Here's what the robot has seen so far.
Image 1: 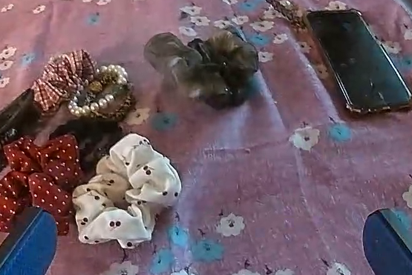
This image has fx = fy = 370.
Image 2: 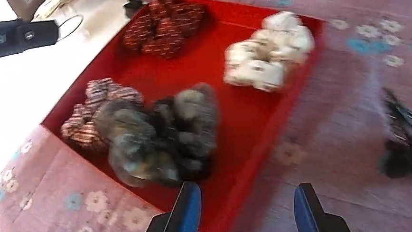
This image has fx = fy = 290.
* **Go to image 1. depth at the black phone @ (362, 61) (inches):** 14.2
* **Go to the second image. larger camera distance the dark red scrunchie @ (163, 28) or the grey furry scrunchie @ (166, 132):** dark red scrunchie
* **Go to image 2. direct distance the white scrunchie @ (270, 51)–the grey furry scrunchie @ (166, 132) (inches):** 5.0
